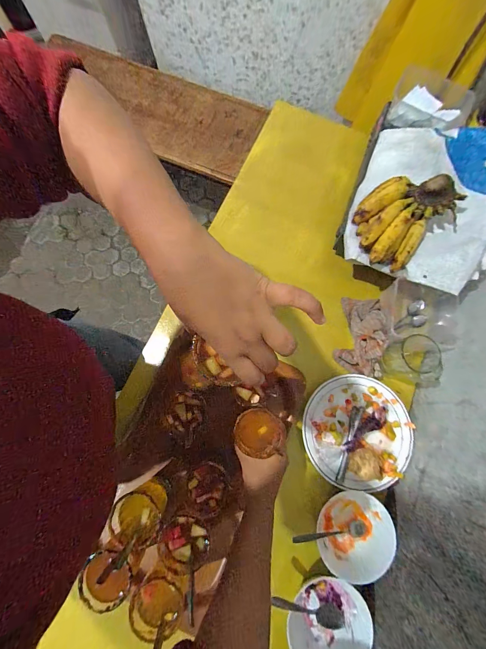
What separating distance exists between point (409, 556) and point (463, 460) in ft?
0.615

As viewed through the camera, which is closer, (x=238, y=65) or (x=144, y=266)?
(x=238, y=65)

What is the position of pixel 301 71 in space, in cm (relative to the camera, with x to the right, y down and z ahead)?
(22.3, -96.8, 103.7)

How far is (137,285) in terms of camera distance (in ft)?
4.778

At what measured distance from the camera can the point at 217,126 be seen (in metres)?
1.093

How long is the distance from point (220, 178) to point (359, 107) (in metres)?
0.552

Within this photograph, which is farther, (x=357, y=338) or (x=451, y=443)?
(x=357, y=338)

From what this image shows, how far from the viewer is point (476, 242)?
0.527 metres

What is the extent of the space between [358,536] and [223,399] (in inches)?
14.95

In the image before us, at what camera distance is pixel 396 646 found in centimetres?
41.5

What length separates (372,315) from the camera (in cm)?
59.1

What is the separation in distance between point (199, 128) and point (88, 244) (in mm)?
862

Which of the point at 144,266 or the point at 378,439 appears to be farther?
the point at 144,266

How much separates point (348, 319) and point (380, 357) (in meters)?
0.114

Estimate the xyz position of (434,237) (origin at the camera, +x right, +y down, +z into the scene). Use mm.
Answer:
(400, -181, 565)

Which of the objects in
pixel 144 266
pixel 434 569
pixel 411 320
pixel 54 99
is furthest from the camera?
pixel 144 266

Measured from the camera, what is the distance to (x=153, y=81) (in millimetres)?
1120

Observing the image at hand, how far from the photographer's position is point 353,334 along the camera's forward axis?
0.605 metres

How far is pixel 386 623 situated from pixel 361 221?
2.372ft

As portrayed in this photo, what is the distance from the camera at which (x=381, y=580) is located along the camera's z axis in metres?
0.478

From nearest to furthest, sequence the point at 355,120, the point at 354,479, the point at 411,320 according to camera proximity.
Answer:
the point at 354,479
the point at 411,320
the point at 355,120

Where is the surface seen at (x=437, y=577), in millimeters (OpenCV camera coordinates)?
(286, 372, 398)

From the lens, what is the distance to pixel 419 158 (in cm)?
56.5
